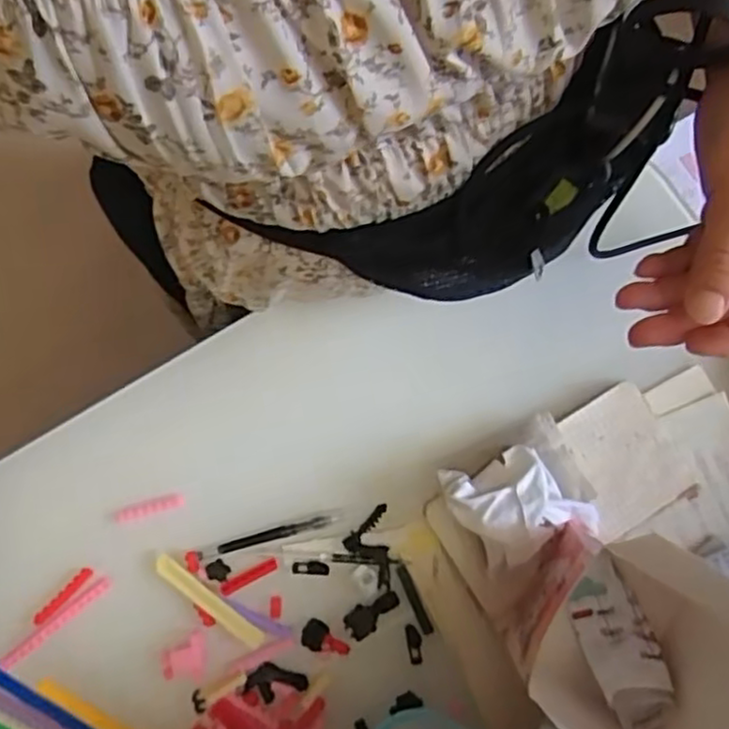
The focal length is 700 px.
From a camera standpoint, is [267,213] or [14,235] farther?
[14,235]

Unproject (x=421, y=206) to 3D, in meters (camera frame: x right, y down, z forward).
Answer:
(0.030, -0.082, 0.364)

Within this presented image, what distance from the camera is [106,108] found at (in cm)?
22.2

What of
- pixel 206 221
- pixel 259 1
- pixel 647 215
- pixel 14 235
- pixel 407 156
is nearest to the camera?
pixel 259 1

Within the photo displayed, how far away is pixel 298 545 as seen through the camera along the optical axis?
1.633ft

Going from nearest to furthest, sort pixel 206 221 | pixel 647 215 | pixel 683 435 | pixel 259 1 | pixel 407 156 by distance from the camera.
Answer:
pixel 259 1 → pixel 407 156 → pixel 206 221 → pixel 683 435 → pixel 647 215

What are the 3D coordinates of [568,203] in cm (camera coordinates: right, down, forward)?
(12.1, -9.6, 41.7)

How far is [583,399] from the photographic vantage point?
0.51m

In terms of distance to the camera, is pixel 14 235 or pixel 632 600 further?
pixel 14 235

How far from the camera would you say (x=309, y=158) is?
258mm

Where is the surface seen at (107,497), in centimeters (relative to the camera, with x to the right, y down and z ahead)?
(-18.2, 9.4, 50.1)

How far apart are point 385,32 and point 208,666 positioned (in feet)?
1.37

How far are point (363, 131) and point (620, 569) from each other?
352 mm

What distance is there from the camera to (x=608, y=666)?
432 mm

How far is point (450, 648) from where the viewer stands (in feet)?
1.58

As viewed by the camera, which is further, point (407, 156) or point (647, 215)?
point (647, 215)

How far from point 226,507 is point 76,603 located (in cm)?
12.2

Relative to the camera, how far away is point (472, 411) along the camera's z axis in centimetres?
49.4

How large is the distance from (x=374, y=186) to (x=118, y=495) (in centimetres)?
30.2

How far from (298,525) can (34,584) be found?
185 millimetres

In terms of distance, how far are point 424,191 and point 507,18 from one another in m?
0.12

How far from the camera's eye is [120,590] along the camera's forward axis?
496 mm

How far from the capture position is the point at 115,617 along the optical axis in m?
0.49
